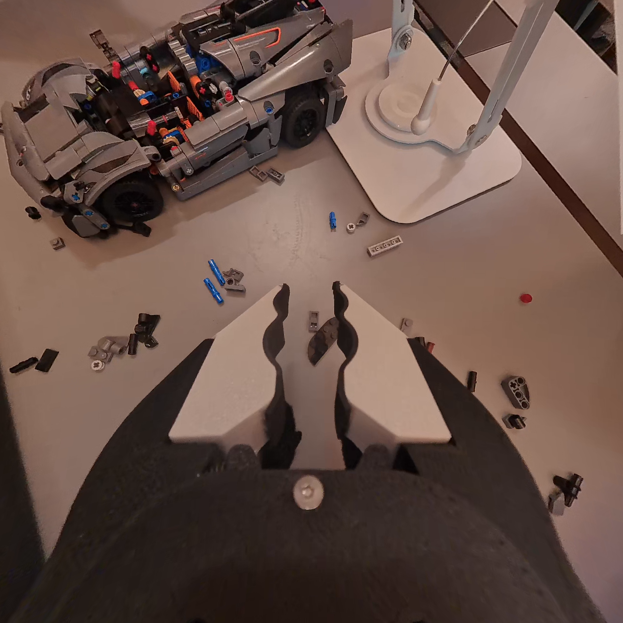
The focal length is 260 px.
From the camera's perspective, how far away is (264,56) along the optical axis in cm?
20.0

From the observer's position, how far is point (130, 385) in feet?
0.65

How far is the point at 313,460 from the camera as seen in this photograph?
191 mm

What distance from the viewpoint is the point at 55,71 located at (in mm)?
201

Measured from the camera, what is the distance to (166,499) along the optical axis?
0.157 ft

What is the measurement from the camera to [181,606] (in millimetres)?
37

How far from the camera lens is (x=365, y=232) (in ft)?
0.79

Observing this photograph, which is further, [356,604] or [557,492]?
[557,492]

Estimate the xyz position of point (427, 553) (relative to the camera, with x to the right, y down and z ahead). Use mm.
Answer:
(19, 39, 42)

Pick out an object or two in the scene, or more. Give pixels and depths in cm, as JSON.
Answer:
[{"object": "grey plate", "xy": [384, 245], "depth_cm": 23.2}, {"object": "red stud", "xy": [525, 298], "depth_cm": 22.8}, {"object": "dark curved plate", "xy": [323, 340], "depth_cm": 21.0}]

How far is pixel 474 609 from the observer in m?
0.04

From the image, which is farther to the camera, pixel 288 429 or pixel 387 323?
pixel 288 429

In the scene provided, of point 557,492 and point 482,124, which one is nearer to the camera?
point 557,492

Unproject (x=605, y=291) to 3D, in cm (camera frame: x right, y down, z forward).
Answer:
(26.7, -1.8, 23.7)

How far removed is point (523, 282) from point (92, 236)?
38.0 cm

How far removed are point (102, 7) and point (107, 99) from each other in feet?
0.68

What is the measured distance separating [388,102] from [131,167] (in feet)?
0.81

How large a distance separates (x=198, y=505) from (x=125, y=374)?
19.4cm
